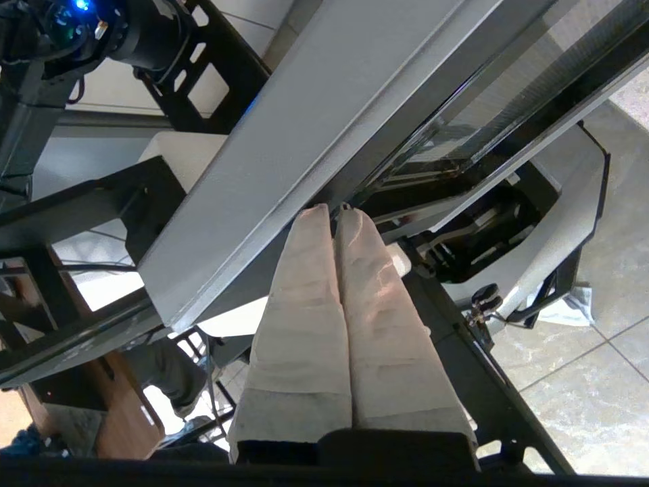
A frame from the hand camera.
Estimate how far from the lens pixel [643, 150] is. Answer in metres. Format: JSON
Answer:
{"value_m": 0.955}
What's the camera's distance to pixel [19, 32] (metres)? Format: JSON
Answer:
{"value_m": 0.371}
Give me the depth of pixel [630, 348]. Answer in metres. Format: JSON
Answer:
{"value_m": 1.022}
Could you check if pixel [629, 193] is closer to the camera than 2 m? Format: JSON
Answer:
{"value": true}
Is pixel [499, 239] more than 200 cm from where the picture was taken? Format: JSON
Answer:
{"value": false}
